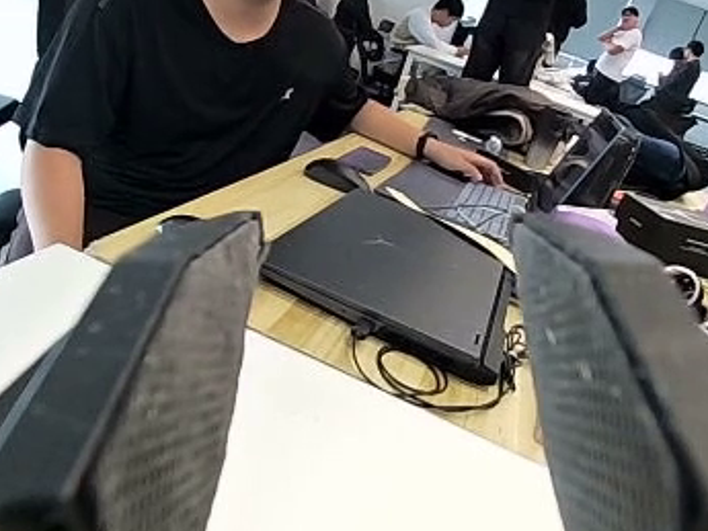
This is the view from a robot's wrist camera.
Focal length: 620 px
What distance separates the surface at (x=335, y=363) from the camera (millimeters)? Roughly is fine. Return JSON.
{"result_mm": 531}
Distance between the surface at (x=470, y=318) and the surface at (x=159, y=78) please
[millimeters] Roughly is fine. Return JSON.
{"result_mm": 594}
How far is the surface at (x=335, y=363) away from the surface at (x=639, y=335) (millimeters)? Roughly is fine. Return JSON.
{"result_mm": 476}
